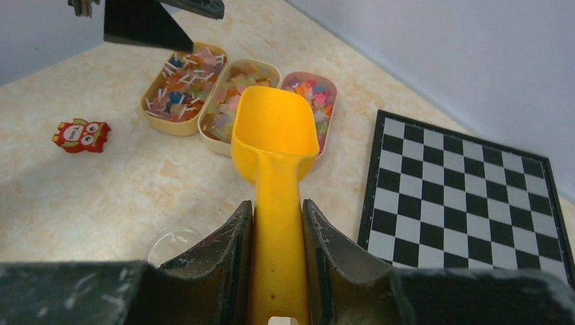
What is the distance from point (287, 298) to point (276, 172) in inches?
2.20

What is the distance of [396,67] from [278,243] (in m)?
0.61

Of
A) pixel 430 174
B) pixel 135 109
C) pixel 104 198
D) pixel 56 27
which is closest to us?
pixel 104 198

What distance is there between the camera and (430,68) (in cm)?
57.5

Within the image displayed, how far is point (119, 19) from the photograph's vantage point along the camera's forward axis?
0.27 meters

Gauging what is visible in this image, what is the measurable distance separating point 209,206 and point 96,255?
0.520ft

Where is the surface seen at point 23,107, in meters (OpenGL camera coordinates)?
(-0.444, 0.096, -0.487)

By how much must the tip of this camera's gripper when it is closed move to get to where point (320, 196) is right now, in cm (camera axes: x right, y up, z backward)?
(5.5, -3.0, -31.2)

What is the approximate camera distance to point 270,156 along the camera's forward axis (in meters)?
0.15

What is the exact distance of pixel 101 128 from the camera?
46.1cm

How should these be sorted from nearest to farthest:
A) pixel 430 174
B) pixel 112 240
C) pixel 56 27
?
pixel 112 240, pixel 430 174, pixel 56 27

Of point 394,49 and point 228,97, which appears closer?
point 228,97

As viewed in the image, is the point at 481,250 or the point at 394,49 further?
the point at 394,49

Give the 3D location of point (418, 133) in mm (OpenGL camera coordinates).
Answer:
(232, 56, -517)

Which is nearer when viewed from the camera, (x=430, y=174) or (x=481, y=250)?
(x=481, y=250)

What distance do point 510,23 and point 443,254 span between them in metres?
0.36

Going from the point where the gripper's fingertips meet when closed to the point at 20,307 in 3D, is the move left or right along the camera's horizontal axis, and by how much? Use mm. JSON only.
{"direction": "left", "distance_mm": 24}

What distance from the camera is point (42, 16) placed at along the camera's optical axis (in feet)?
1.73

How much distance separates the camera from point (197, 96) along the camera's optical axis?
0.49 m

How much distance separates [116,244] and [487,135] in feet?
2.18

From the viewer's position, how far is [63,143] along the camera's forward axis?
44.2cm

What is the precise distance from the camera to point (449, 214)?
1.454 feet

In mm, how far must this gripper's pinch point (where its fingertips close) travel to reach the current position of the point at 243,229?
47

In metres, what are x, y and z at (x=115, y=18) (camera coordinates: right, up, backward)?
(-0.157, 0.133, -0.264)

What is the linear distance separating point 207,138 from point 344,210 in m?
0.24

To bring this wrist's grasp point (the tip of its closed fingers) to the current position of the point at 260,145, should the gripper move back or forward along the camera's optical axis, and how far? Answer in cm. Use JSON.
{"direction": "forward", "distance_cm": 2.9}

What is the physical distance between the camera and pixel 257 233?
0.404 ft
